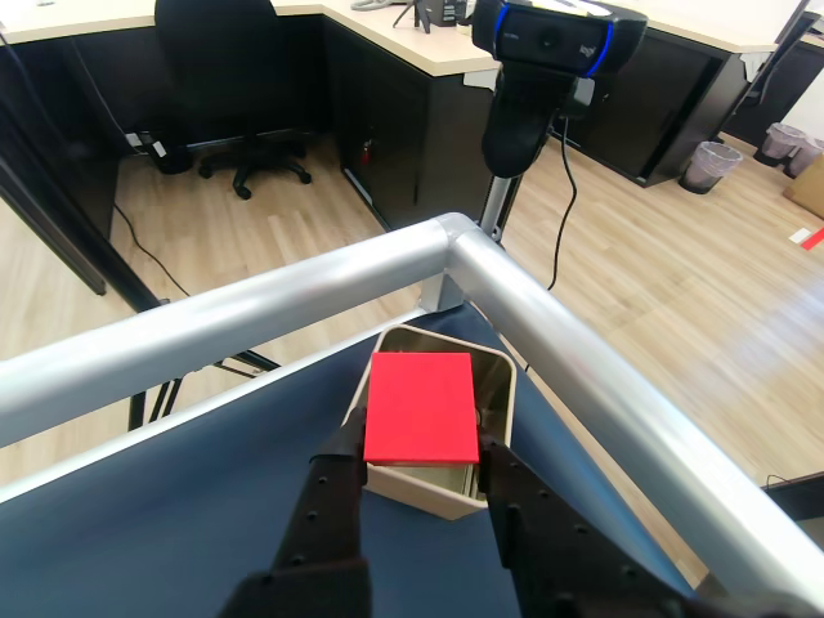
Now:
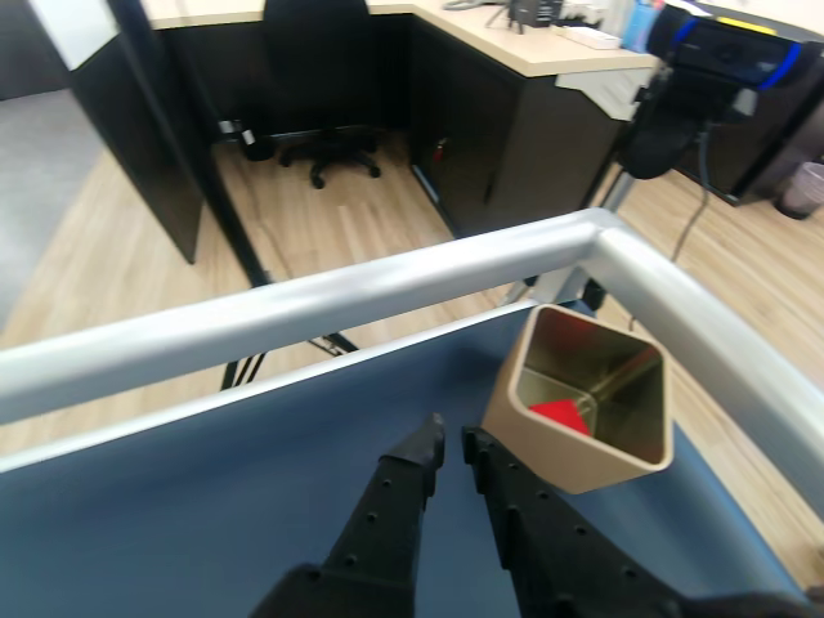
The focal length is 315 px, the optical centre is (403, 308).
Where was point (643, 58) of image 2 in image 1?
hidden
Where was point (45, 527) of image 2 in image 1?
out of view
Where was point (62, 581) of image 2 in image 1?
out of view
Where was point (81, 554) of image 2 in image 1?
out of view
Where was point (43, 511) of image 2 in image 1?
out of view
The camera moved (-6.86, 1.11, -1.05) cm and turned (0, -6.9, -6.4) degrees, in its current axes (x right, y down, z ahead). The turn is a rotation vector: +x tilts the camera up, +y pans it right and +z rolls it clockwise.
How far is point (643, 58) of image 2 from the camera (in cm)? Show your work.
Match in image 1: hidden, so can't triangulate
Estimated depth ≈ 62.4 cm
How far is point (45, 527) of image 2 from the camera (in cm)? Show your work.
Match in image 1: out of view, so can't triangulate
Estimated depth ≈ 18.9 cm
